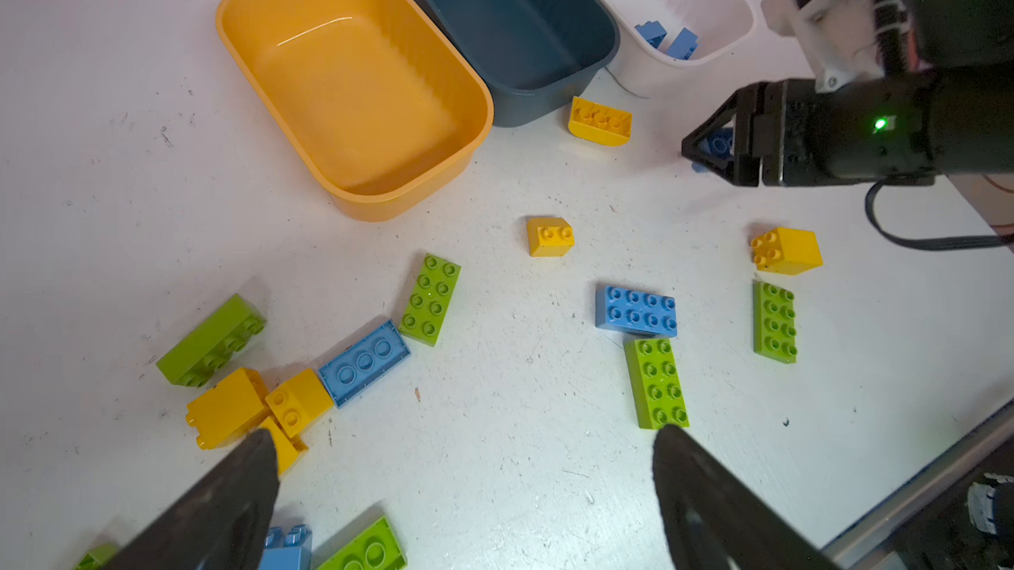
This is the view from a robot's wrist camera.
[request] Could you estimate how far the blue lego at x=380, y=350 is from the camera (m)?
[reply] 0.310 m.
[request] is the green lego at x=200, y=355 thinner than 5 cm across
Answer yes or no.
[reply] Yes.
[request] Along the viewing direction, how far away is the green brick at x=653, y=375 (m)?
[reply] 0.316 m.
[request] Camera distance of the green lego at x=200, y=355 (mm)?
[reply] 271 mm.
